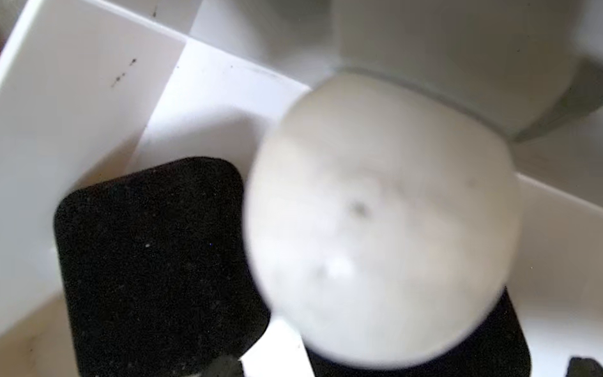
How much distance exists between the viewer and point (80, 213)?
0.148m

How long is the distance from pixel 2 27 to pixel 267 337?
0.240m

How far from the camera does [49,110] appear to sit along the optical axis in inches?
5.37

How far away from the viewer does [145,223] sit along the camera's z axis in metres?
0.143

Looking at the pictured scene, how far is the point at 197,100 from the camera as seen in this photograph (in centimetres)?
16.2

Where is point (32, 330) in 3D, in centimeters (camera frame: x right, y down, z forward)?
(-8.9, 4.4, 17.8)

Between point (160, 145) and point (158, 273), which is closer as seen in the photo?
point (158, 273)

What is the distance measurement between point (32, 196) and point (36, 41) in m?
0.045

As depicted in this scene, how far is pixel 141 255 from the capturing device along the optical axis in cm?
14.4

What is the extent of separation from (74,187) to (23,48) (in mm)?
49

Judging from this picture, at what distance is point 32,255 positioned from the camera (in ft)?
0.525

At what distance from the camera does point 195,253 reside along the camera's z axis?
140 mm

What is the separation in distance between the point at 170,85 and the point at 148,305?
0.230 ft

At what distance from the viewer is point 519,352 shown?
11.6 cm

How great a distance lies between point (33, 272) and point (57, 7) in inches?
3.22

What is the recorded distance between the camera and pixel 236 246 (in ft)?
0.463

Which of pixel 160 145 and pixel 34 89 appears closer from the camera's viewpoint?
pixel 34 89

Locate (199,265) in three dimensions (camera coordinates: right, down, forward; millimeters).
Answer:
(-28, 20, 140)

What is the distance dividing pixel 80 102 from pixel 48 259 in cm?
5.3

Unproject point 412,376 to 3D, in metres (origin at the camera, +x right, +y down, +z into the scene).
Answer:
(0.032, 0.049, 0.123)
